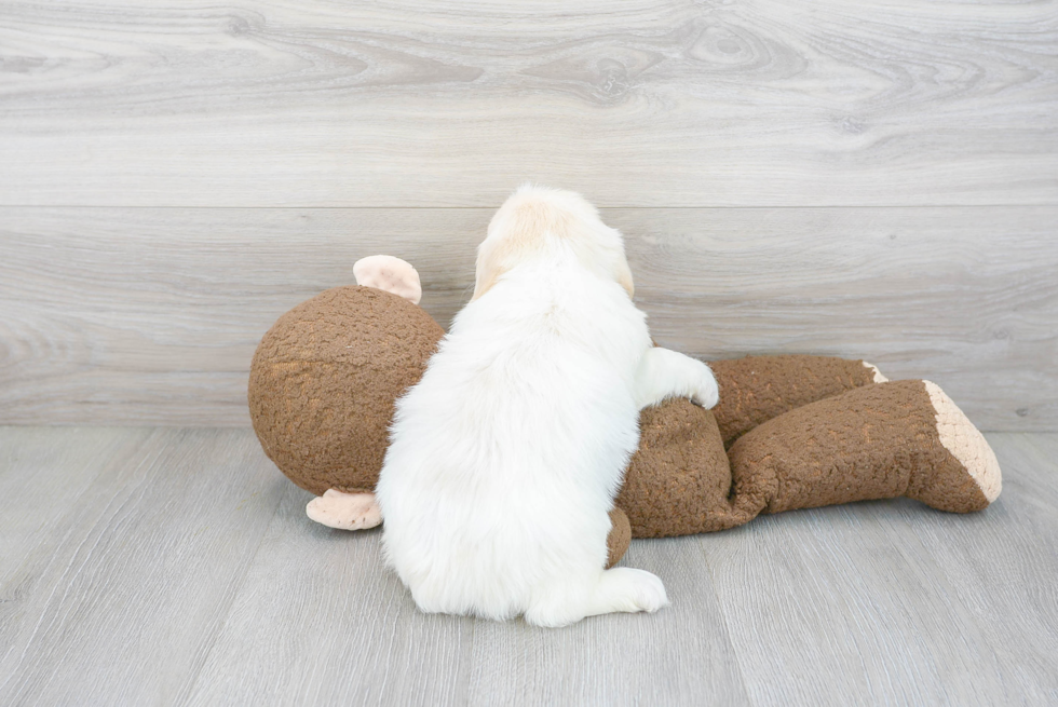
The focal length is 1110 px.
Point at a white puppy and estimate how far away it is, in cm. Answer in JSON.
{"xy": [531, 425], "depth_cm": 66.2}
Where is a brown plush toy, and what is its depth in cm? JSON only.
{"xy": [680, 439], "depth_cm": 76.3}
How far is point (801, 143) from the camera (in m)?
0.840
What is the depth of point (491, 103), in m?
0.829
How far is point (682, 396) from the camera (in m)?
0.772
